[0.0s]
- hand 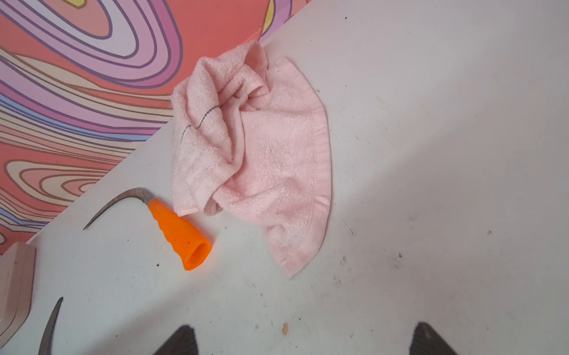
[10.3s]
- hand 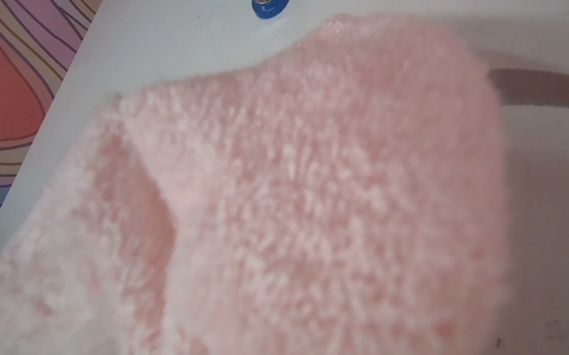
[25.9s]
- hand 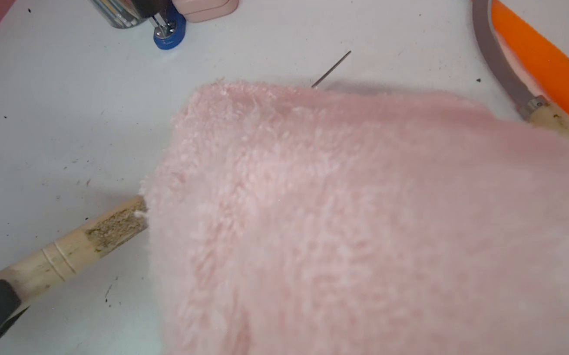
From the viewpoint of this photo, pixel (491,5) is 24.5 cm away.
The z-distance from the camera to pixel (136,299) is 25.3 cm.
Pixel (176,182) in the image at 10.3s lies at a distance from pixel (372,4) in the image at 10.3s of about 21.5 cm.
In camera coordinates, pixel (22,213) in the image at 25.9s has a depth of 32.1 cm.
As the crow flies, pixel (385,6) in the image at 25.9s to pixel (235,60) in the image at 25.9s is 16.6 cm.
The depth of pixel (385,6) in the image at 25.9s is 29.2 cm.
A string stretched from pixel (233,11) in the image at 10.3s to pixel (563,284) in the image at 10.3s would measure 31.1 cm.
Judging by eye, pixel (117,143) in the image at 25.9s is 32.1 cm from the camera.
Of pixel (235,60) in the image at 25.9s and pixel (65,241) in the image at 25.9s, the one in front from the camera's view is pixel (65,241) in the image at 25.9s.
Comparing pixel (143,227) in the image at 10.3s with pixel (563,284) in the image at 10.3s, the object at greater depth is pixel (563,284) in the image at 10.3s.
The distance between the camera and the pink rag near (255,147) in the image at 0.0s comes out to 31.1 cm.
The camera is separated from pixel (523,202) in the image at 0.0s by 16.7 cm.
